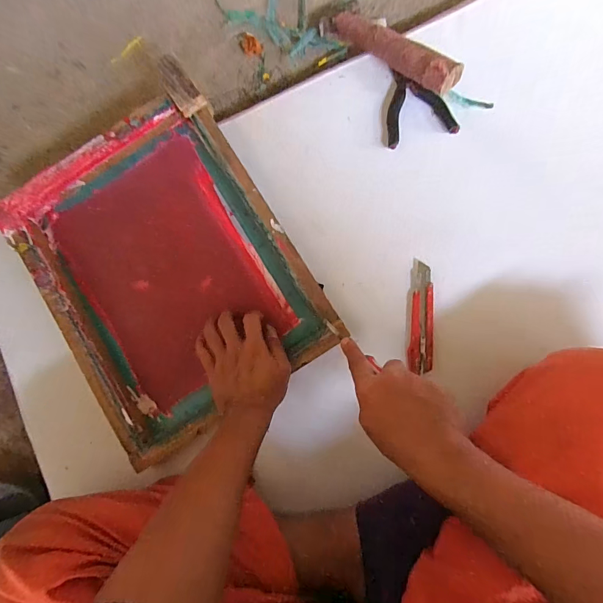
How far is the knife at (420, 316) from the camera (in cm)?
52.2
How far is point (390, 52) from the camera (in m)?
0.52
